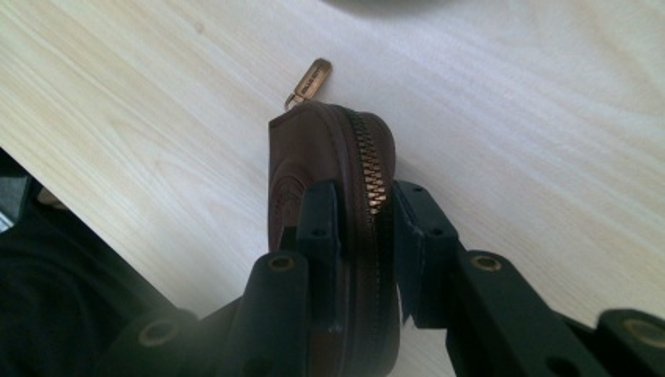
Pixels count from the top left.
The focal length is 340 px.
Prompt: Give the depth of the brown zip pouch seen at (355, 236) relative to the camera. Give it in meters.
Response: 0.096m

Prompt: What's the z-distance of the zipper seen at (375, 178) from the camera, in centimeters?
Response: 9.5cm

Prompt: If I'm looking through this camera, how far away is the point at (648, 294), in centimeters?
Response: 15.2cm

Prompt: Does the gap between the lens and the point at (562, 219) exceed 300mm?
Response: No

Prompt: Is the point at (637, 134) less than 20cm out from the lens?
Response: Yes

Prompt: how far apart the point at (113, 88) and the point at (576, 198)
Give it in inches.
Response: 10.2in

